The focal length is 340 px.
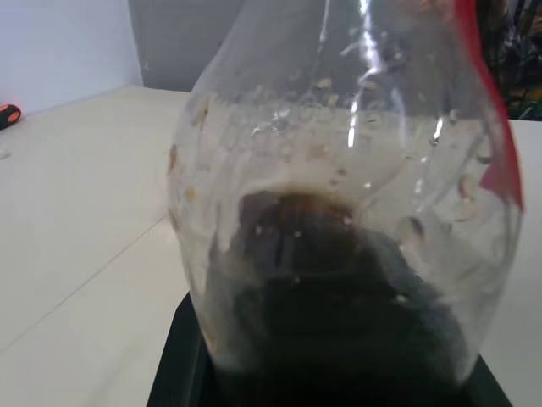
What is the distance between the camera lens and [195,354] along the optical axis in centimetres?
6.3

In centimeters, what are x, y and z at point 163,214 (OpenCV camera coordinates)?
(-8.8, 0.8, 28.0)

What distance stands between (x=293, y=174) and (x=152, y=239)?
0.136 meters

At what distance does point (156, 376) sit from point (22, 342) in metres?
0.165

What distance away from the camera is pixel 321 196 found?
15.7 cm

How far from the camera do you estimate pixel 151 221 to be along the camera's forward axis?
0.272 metres

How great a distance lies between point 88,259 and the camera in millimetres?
233

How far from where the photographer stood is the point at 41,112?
1.849 ft

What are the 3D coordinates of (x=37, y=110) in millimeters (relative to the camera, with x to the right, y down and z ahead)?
(-389, -161, 557)

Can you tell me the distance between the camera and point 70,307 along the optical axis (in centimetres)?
19.7

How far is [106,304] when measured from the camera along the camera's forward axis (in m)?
0.198

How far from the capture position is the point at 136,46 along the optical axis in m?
0.730

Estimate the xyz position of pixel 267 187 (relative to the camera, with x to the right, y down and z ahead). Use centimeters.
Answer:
(-0.1, -0.9, 16.4)

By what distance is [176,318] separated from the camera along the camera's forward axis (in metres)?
0.073
